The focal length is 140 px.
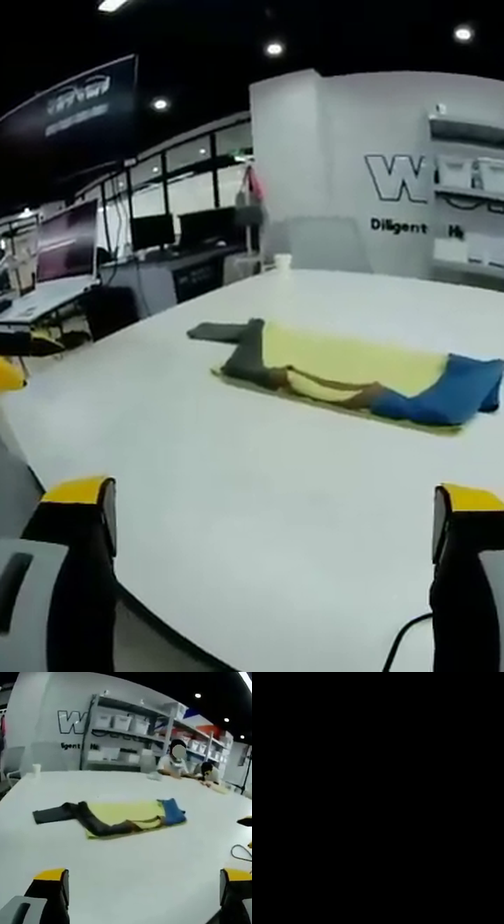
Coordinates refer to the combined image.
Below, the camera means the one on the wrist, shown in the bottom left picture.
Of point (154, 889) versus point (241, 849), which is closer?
point (154, 889)

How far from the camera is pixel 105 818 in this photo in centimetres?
44.3

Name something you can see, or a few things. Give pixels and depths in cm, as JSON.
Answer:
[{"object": "garment", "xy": [97, 821], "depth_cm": 41.1}, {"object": "yellow template", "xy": [124, 814], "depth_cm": 48.7}, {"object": "white counter", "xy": [130, 881], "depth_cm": 23.4}]

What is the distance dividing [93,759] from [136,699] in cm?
174.4

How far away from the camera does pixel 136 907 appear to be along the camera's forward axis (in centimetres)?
18.0

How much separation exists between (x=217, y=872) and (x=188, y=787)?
0.94 m

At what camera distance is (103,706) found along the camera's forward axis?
7.503 ft

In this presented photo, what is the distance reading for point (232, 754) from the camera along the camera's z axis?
13.491 ft

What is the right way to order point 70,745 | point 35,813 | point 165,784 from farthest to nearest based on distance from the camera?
point 70,745, point 165,784, point 35,813

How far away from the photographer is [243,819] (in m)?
0.22

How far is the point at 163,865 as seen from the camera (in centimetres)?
27.9

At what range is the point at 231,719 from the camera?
3365mm

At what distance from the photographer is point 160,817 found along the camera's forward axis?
0.46 m

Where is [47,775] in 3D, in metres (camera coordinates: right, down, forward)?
(-0.564, -0.169, 0.884)

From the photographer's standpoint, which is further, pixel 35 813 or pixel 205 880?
pixel 35 813

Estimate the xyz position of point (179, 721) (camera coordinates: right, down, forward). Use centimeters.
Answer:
(104.7, -164.9, 248.1)

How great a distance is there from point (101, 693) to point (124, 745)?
1.34m

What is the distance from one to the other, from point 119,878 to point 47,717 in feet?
9.28
